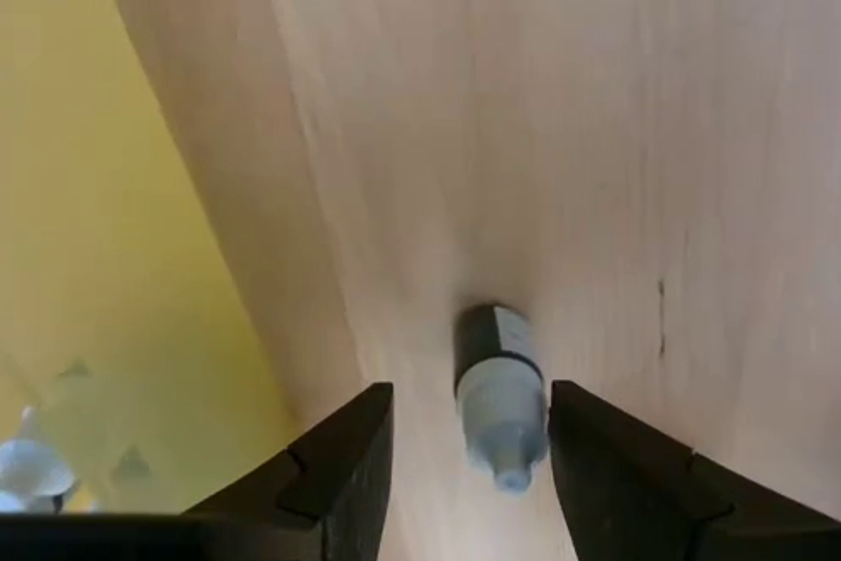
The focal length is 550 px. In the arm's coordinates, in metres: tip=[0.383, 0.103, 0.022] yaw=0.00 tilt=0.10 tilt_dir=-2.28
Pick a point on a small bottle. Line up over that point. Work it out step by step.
Small bottle: at (497, 372)
Going straight down, the gripper lands at: (476, 406)
Error right in the image ≈ 0.004 m
Error up in the image ≈ 0.007 m
Image right, in the arm's axes = (cos(yaw), sin(yaw)) = (cos(0.00), sin(0.00)) = (1.000, 0.000)
Image up, in the arm's axes = (-sin(yaw), cos(yaw)) = (0.000, 1.000)
Move = error right * image right + error up * image up = 0.004 * (1.000, 0.000) + 0.007 * (0.000, 1.000) = (0.004, 0.007) m
Goal = tip + move = (0.383, 0.103) + (0.004, 0.007) = (0.387, 0.110) m
Length of the move = sqrt(0.004^2 + 0.007^2) = 0.008 m
Lined up to begin with (within 0.02 m)? 0.008 < 0.02, so yes
